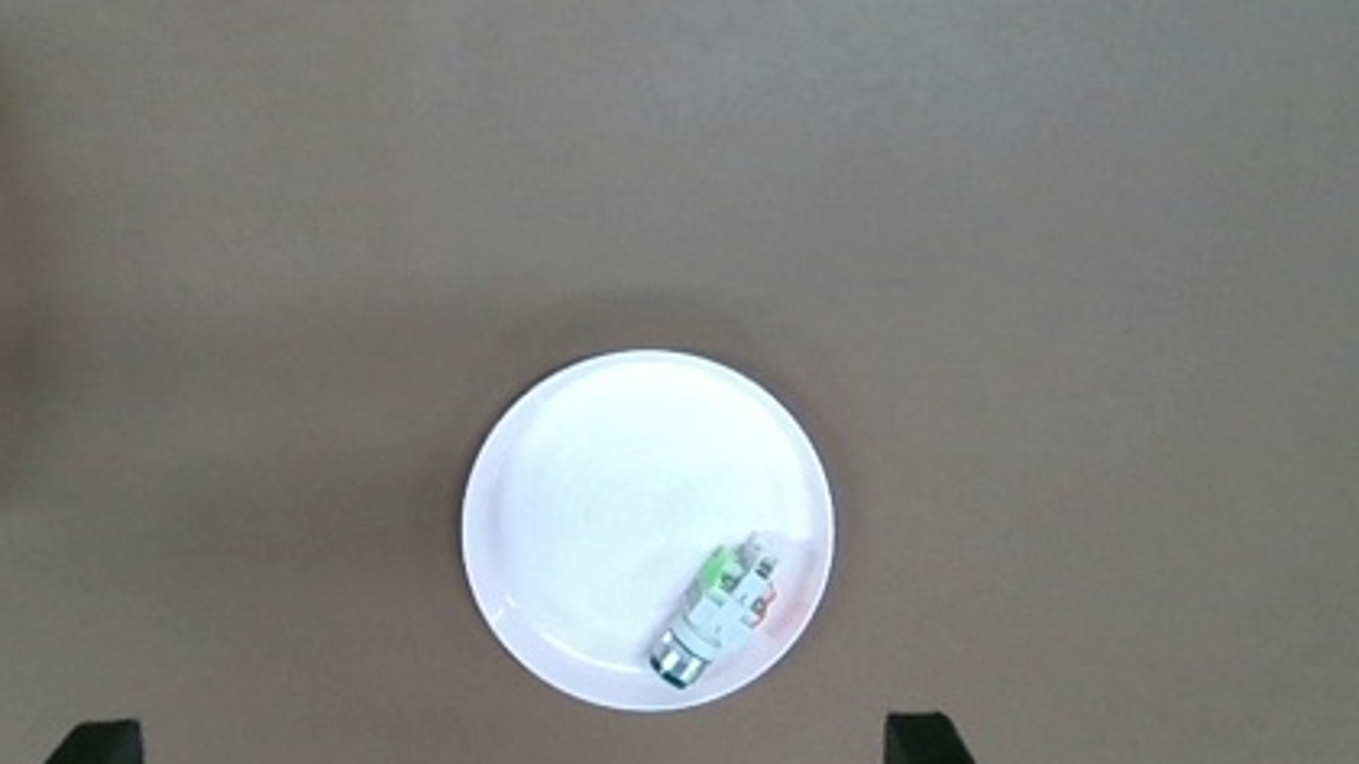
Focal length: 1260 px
**Question:** Let's figure out how wide the plate is.
**Answer:** 0.183 m

**Question:** distance camera the plate
**Answer:** 0.623 m

